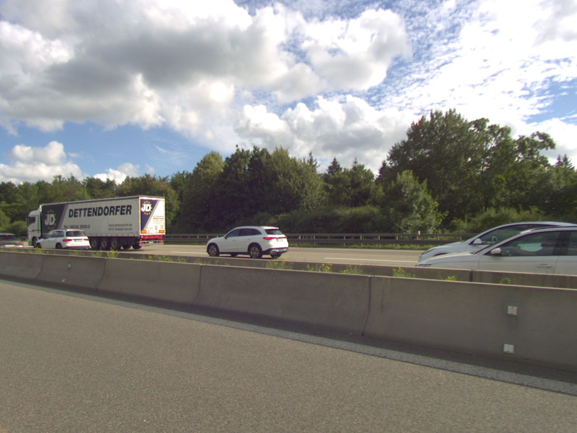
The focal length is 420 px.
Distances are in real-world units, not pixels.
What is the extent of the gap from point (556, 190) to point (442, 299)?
140ft

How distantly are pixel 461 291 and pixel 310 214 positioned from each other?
113 ft

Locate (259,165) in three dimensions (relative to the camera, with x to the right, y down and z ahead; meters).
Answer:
(-3.54, -5.85, 48.89)

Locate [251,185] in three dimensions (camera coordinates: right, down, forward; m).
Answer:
(-4.39, -3.53, 48.68)

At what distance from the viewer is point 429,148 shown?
150ft

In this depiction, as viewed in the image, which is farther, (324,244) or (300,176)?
(300,176)

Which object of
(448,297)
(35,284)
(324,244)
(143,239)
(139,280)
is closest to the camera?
(448,297)

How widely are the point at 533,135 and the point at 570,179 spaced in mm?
5398

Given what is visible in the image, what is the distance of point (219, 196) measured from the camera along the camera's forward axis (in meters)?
47.4

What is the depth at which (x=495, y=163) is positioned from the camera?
147ft

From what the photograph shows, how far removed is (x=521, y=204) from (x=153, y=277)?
42515mm

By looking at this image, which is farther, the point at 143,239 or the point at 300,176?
the point at 300,176

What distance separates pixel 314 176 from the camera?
46.9 metres

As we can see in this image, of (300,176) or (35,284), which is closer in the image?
(35,284)

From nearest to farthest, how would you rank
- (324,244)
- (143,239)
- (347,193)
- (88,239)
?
(88,239) < (143,239) < (324,244) < (347,193)

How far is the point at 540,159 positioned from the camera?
47401mm

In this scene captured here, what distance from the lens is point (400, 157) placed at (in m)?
47.8

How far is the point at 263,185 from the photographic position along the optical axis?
172 ft

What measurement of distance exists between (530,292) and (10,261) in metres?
14.8

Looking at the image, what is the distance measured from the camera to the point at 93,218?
3188 cm

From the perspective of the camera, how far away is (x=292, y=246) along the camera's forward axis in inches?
791

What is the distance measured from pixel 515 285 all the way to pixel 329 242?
2724cm

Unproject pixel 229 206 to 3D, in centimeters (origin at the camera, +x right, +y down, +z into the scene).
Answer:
(-688, -107, 4755)
